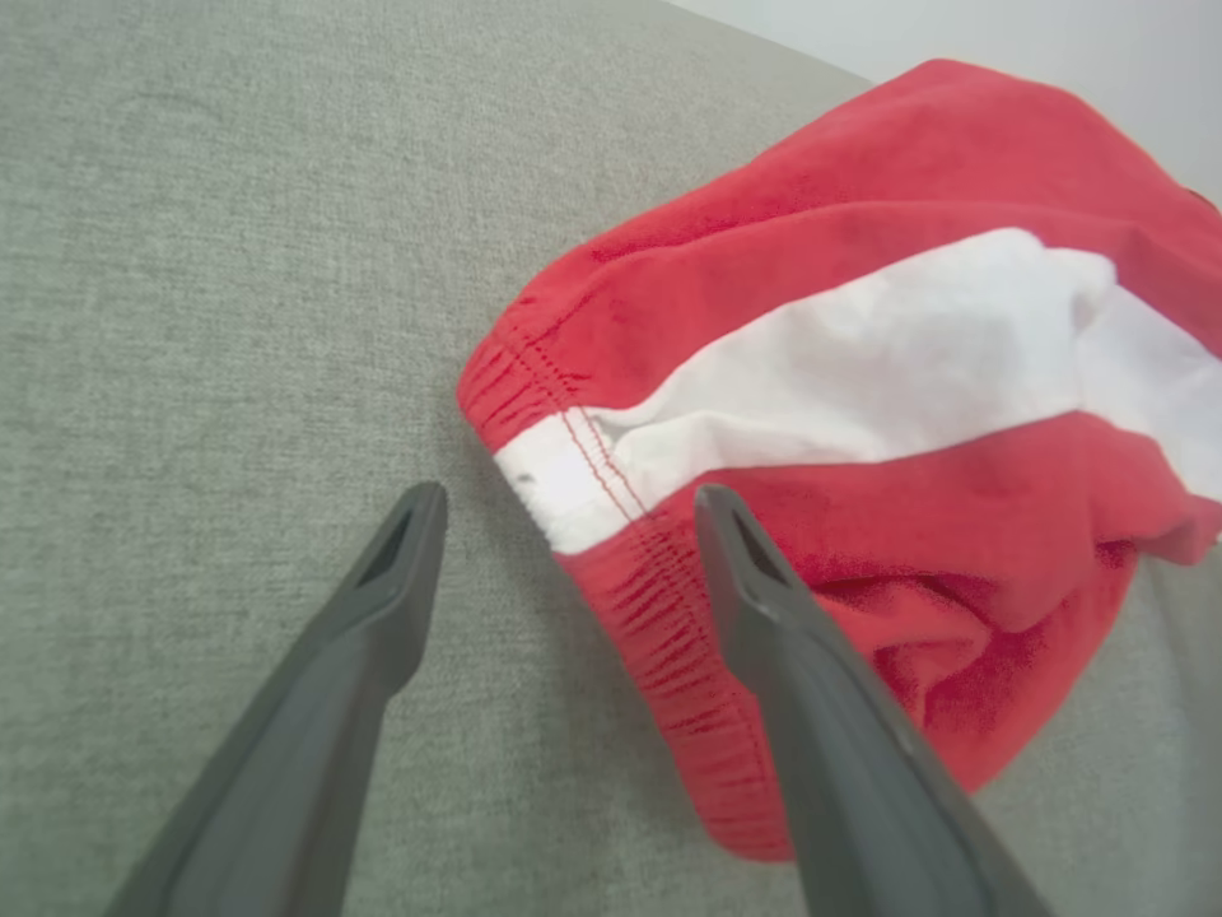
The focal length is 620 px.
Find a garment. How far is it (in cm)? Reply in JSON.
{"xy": [934, 335], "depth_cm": 11.6}
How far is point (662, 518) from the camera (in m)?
0.115
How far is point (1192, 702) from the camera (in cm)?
19.7
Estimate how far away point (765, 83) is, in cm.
30.3
